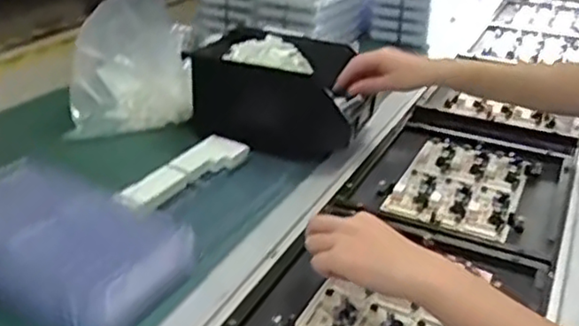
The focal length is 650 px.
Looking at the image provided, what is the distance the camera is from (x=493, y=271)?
64.4 cm

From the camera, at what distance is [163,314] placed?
1.794 feet

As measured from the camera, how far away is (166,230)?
0.580 meters

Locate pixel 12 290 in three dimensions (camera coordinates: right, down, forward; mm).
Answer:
(-229, 105, 534)

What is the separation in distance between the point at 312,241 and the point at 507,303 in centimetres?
16.6

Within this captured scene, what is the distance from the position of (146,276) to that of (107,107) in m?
0.406

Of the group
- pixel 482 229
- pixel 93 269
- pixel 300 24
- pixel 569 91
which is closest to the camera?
pixel 93 269

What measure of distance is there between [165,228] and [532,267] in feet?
1.158

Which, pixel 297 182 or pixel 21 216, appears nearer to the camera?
pixel 21 216

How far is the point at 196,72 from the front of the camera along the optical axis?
835 millimetres

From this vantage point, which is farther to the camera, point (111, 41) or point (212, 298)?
point (111, 41)

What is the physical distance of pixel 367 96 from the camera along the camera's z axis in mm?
872

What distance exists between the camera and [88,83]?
0.851 m

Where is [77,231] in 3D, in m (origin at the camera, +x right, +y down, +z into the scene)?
(-0.183, 0.059, 0.557)

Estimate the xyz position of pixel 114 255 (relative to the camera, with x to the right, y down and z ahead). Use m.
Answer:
(-0.147, 0.078, 0.544)

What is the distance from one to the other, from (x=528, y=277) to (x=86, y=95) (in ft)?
1.876

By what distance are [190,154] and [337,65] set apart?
256mm

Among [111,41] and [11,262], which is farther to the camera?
[111,41]

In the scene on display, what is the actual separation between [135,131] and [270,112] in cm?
19.4

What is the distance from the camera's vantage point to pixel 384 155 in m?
0.861

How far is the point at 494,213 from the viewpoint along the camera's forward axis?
28.78 inches

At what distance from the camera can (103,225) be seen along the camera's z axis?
1.862 ft

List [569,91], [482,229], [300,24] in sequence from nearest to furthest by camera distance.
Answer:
[482,229], [569,91], [300,24]
